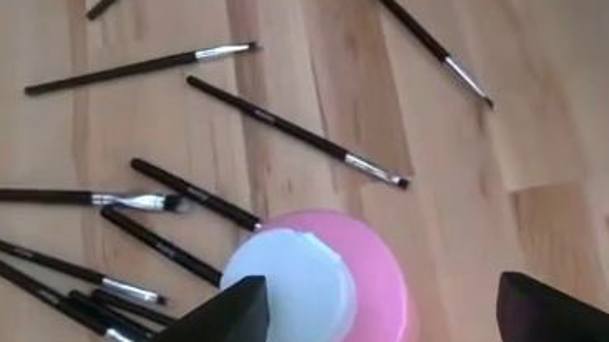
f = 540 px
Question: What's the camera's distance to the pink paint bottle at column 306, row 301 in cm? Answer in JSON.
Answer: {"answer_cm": 11}

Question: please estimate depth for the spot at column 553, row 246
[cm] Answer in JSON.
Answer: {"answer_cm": 26}

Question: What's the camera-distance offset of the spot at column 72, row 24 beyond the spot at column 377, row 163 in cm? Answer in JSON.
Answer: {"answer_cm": 5}

